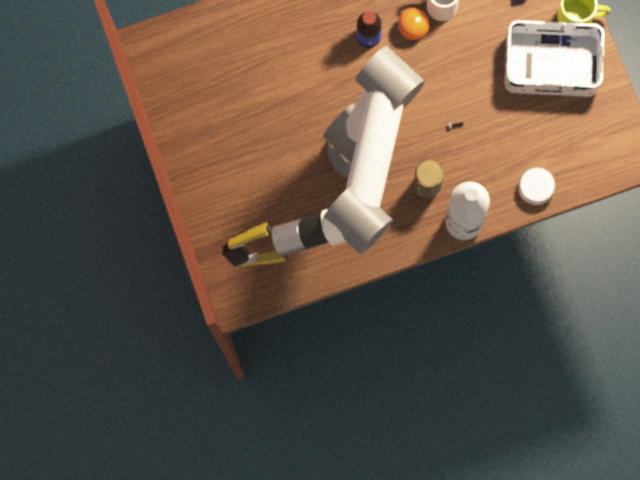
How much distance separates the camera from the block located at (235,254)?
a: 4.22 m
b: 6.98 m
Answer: a
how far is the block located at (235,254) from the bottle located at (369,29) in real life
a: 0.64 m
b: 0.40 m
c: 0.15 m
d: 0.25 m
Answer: a
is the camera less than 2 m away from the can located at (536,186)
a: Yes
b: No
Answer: b
